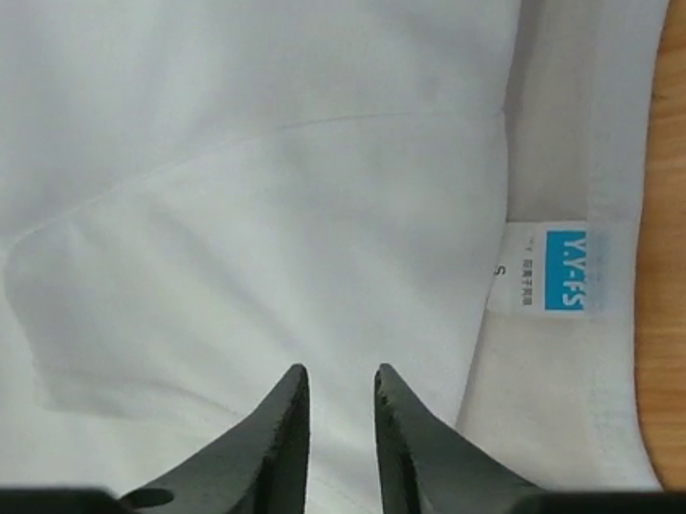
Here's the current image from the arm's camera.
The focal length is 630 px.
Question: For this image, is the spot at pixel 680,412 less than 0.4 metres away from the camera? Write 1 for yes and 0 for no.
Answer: 1

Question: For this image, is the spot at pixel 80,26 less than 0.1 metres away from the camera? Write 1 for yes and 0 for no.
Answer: 0

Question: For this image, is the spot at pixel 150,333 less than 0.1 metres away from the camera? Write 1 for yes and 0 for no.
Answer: 0

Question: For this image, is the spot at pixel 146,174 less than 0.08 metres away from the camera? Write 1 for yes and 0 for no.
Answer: 0

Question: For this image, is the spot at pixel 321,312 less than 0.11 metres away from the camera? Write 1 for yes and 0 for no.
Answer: 0

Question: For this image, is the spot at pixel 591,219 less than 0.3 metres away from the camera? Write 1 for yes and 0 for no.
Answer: 1

